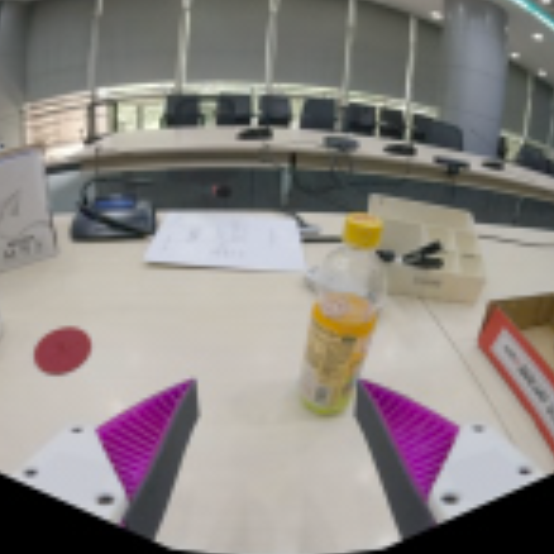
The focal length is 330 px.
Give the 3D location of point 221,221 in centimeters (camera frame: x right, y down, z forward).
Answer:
(-12.1, -12.0, 71.5)

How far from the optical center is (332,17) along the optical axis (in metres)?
4.200

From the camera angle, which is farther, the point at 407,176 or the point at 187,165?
the point at 407,176

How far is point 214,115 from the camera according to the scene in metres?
4.333

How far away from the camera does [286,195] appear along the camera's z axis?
6.504ft

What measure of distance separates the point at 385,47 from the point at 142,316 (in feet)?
20.753

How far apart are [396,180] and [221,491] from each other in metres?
2.051

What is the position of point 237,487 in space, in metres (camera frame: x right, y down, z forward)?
(-0.036, 0.191, 0.254)

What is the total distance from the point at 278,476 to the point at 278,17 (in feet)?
18.665

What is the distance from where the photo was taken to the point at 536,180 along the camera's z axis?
6.907 ft

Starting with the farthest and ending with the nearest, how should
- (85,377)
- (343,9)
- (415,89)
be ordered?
1. (415,89)
2. (343,9)
3. (85,377)

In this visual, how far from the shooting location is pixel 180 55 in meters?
3.966

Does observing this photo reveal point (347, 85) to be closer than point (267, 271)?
No

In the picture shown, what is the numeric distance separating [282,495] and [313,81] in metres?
5.699

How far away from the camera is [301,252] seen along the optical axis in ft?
2.097

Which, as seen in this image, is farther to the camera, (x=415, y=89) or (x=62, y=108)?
(x=415, y=89)

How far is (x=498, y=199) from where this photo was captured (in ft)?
7.781

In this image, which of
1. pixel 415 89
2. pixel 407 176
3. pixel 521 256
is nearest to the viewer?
pixel 521 256

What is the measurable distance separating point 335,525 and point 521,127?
9.215 m

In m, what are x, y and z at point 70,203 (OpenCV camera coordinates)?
(-2.180, -0.753, 2.938)

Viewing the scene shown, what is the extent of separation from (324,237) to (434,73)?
6647mm

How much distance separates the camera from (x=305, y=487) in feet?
0.846

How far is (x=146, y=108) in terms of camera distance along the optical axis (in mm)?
4247
